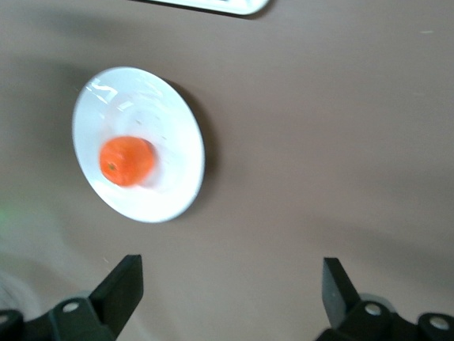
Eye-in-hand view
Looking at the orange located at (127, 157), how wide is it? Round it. For the orange located at (127, 157), the width is 7 centimeters.
